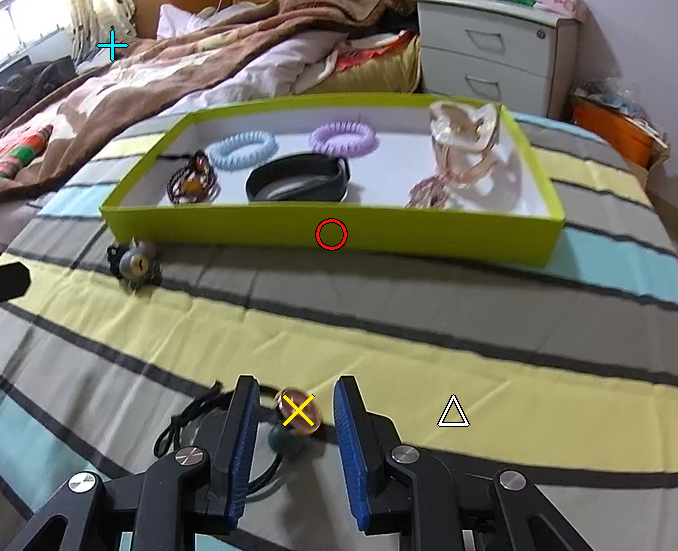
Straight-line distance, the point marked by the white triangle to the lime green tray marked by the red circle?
Around 0.104 meters.
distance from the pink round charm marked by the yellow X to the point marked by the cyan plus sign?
approx 2.773 meters
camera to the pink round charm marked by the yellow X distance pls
Around 0.125 meters.
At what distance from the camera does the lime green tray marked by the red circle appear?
The camera is 0.183 meters from the lime green tray marked by the red circle.
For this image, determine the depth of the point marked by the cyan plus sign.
About 1.730 meters from the camera.
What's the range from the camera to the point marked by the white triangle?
Looks like 0.130 meters.
